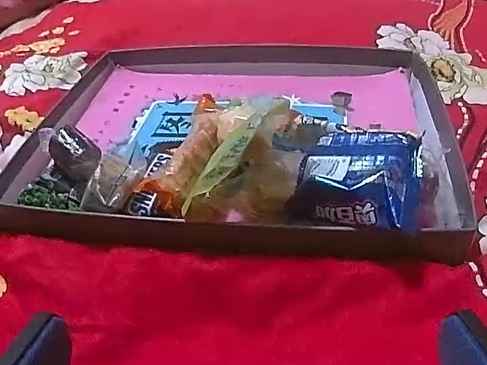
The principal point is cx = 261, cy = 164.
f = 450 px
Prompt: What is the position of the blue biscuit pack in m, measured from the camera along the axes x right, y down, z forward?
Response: (0.049, -0.003, 0.216)

